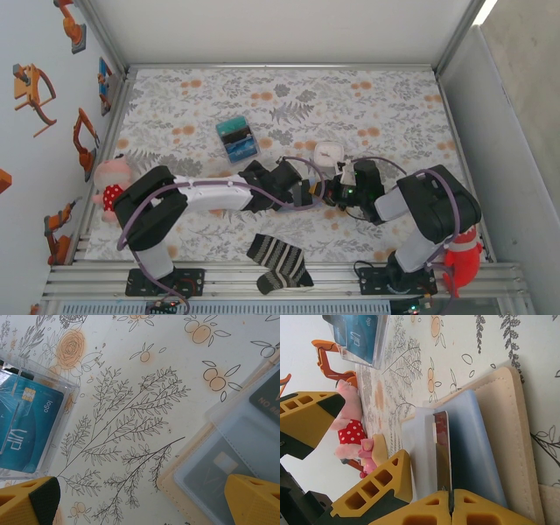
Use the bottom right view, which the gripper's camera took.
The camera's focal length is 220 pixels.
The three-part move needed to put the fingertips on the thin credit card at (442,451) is 0.4 centimetres left, 1.5 centimetres up and 1.6 centimetres forward.
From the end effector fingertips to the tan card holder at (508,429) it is 4.0 centimetres.
